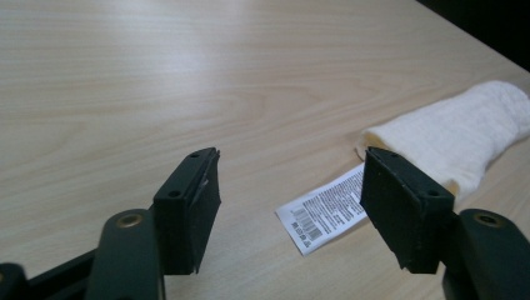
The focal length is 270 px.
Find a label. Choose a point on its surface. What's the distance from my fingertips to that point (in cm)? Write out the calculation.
Where the fingertips would meet: pixel (288, 168), depth ≈ 11.4 cm
Label: pixel (325, 210), depth ≈ 16.8 cm
Forward = object depth - fingertip depth = 16.8 - 11.4 = 5.4 cm
Right of the fingertips ≈ 2.8 cm
Down from the fingertips ≈ 3.0 cm
Distance = √(forward² + right² + down²) = √(5.4² + 2.8² + 3.0²) = 6.8 cm
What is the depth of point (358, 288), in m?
0.14
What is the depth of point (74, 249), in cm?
11.6
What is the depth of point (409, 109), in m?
0.28
